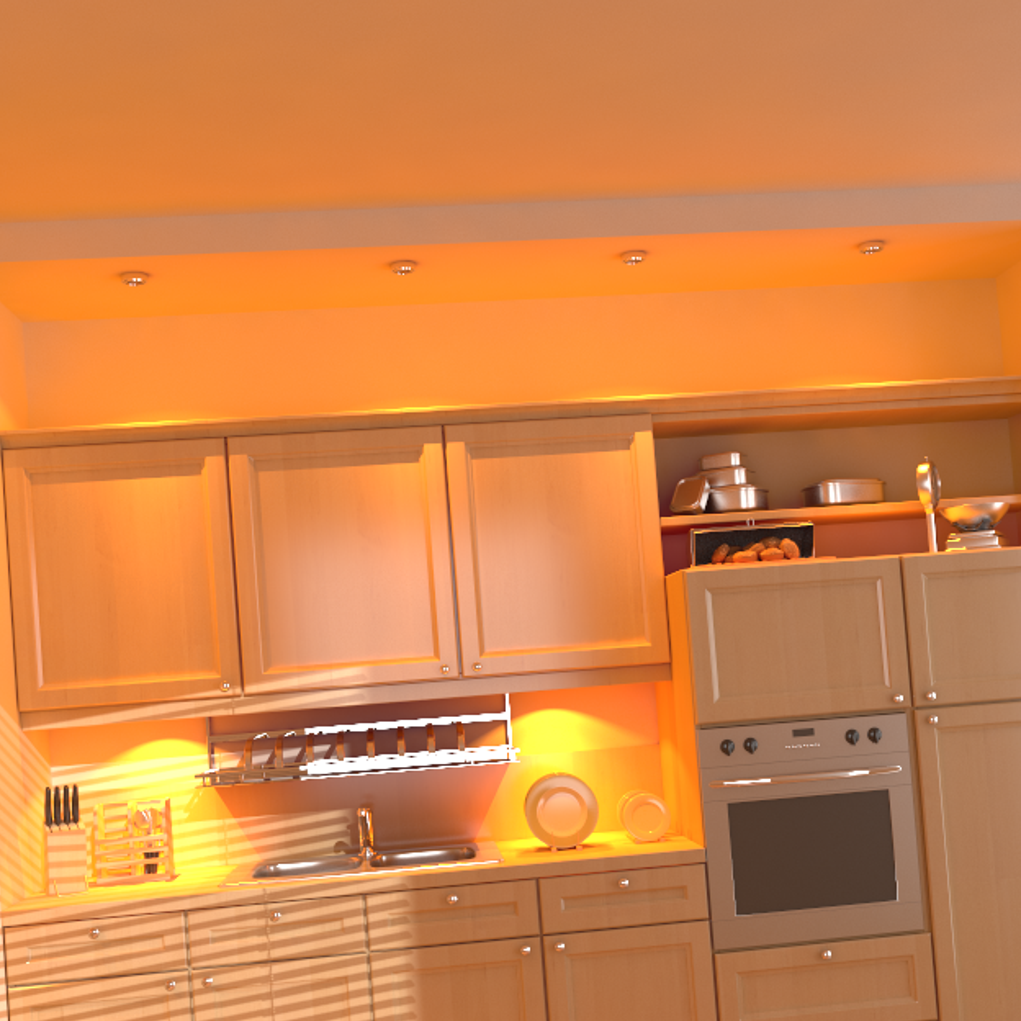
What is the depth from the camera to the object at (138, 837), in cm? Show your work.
Edges: (133, 801), (133, 882)
Physical size across the line of sight ≈ 22.9 cm
Apparent size = 882 - 801 = 81 px
Focal length ≈ 1450 px
Distance from the camera = focal length · physical size / apparent size = 1450 · 22.9 / 81 = 409.9 cm
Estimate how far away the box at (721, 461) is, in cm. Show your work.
Edges: (700, 465), (743, 458)
Physical size across the line of sight ≈ 13.0 cm
Apparent size = √((743 - 700)² + (465 - 458)²) = 44 px
Distance from the camera = focal length · physical size / apparent size = 1450 · 13.0 / 44 = 428.4 cm
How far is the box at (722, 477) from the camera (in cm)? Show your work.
Edges: (701, 475), (747, 469)
Physical size across the line of sight ≈ 14.1 cm
Apparent size = √((747 - 701)² + (475 - 469)²) = 46 px
Distance from the camera = focal length · physical size / apparent size = 1450 · 14.1 / 46 = 444.5 cm
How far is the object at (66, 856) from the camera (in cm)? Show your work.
Edges: (66, 825), (67, 894)
Physical size across the line of sight ≈ 18.5 cm
Apparent size = √((67 - 66)² + (894 - 825)²) = 69 px
Distance from the camera = focal length · physical size / apparent size = 1450 · 18.5 / 69 = 388.8 cm
